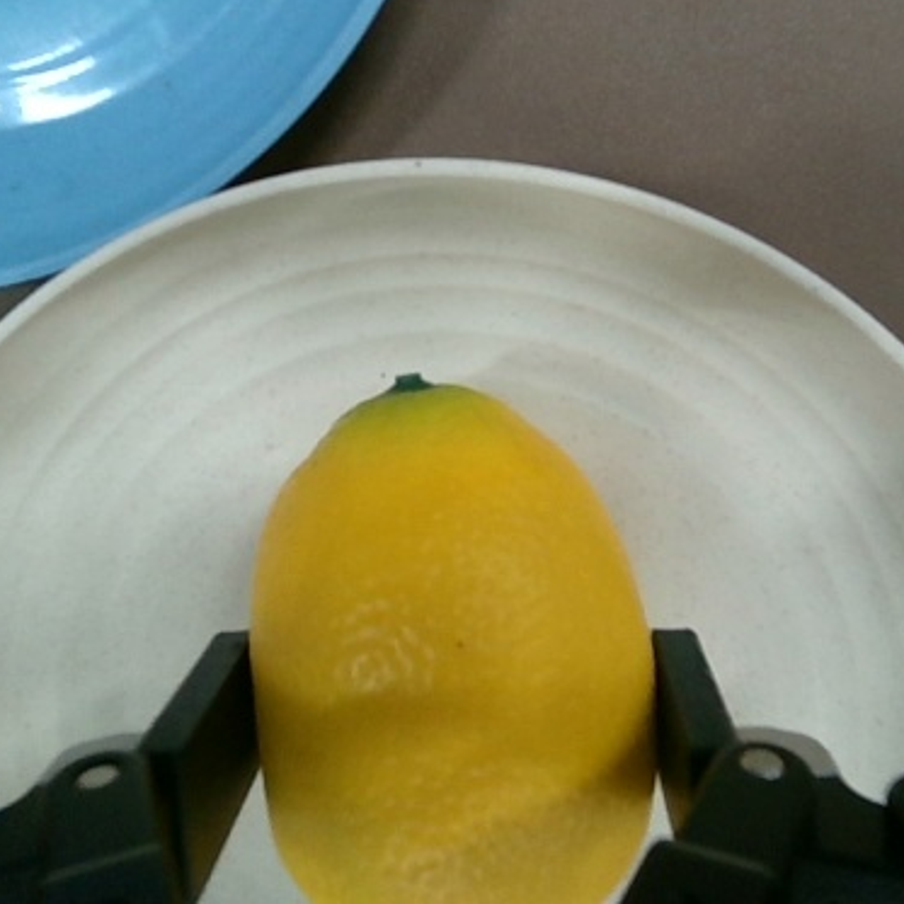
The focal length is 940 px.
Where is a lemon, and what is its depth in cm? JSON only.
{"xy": [454, 638], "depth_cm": 12.3}
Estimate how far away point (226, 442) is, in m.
0.169
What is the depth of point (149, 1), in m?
0.170
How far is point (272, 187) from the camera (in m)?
0.142
